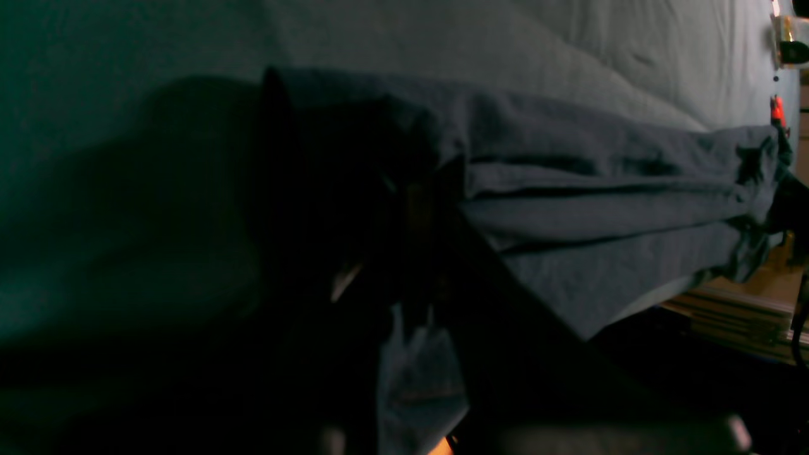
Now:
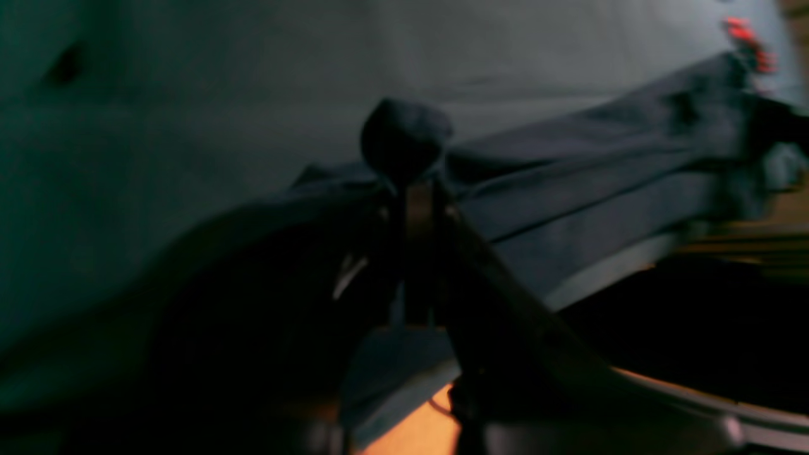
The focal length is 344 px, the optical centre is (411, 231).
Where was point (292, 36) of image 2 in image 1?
out of view
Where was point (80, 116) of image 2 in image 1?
out of view
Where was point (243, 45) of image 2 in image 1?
out of view
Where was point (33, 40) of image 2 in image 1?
out of view
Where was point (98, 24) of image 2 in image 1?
out of view
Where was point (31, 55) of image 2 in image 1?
out of view
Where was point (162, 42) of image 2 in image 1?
out of view
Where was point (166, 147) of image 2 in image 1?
out of view
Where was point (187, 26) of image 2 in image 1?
out of view
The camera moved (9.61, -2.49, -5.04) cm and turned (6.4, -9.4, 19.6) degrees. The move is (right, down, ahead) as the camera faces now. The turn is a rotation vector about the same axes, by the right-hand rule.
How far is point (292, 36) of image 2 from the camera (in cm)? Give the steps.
Same point in image 1: out of view, so can't triangulate
Depth ≈ 17.8 cm
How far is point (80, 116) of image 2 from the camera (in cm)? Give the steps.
Same point in image 1: out of view, so can't triangulate
Depth ≈ 13.6 cm
